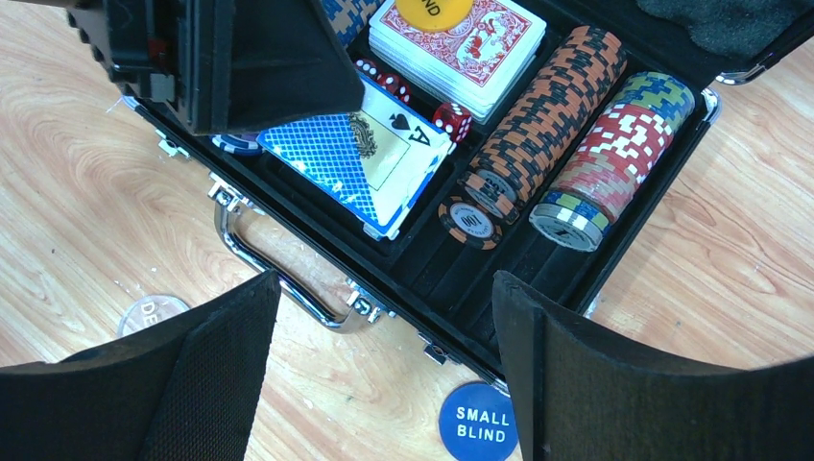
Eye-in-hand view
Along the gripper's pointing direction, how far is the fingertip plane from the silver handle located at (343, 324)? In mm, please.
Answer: 34
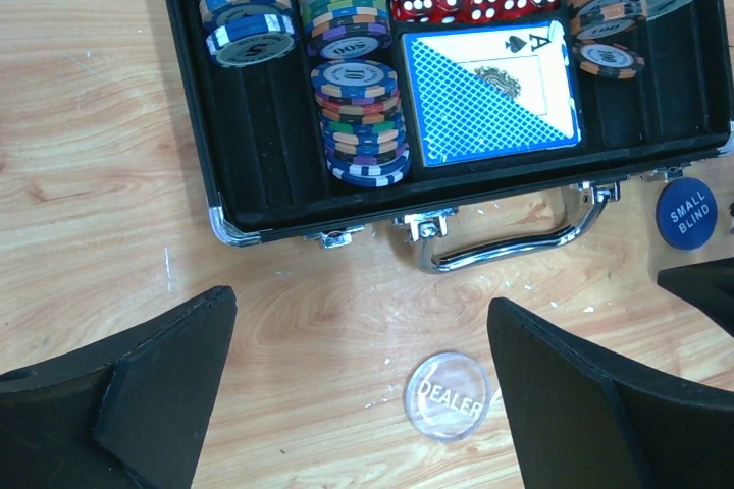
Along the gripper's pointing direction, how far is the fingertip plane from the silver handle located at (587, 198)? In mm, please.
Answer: 94
